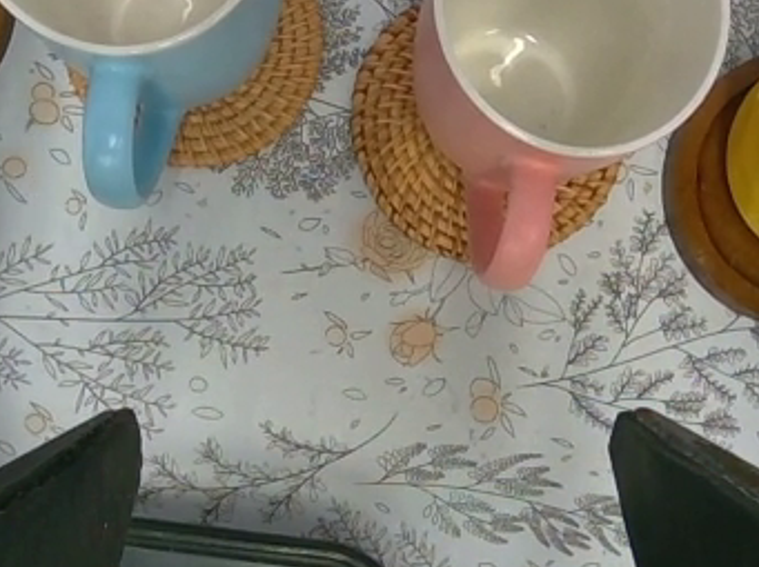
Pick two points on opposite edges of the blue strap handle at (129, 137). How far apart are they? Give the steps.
Actual size ≈ 3.9 cm
Endpoints: (120, 208), (139, 65)
Size in the image = sqrt((139 - 120)^2 + (208 - 65)^2) = 144 px
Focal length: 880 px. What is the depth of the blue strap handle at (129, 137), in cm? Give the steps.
Distance = focal length * actual size / size in the image = 880 * 3.9 / 144 = 23.8 cm
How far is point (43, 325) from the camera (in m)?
0.326
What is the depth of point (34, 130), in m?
0.327
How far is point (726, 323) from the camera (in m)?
0.345
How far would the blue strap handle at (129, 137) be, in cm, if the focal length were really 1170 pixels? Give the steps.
Distance = focal length * actual size / size in the image = 1170 * 3.9 / 144 = 31.7 cm
